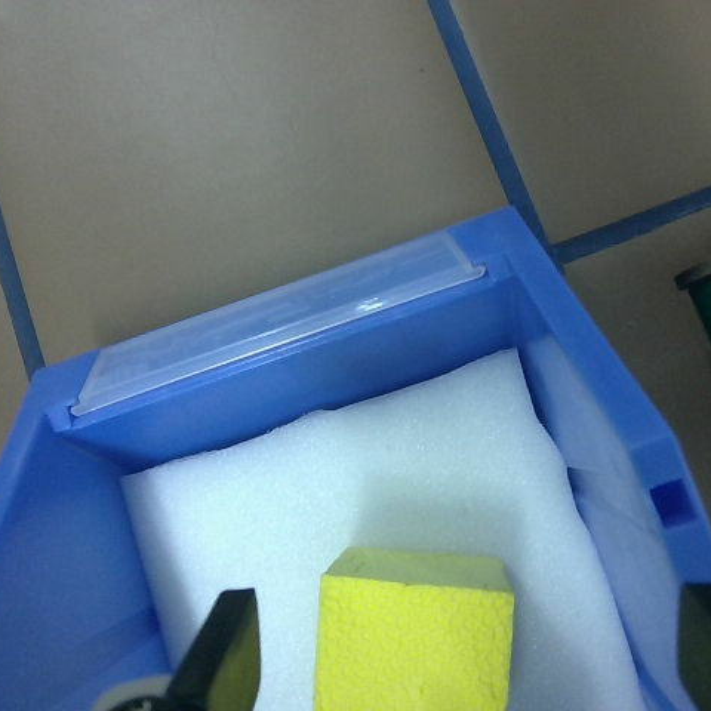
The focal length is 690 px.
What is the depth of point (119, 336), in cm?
29.8
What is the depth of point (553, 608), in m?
0.25
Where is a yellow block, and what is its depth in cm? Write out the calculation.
Location: (414, 636)
Endpoints: (319, 628), (512, 637)
Span in the image = √((512 - 319)² + (637 - 628)²) = 193 px
Physical span ≈ 5.6 cm
Distance = focal length · physical span / span in the image = 690 · 5.6 / 193 = 20.0 cm
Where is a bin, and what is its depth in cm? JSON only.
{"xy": [45, 621], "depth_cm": 20.2}
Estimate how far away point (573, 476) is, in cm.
23.8
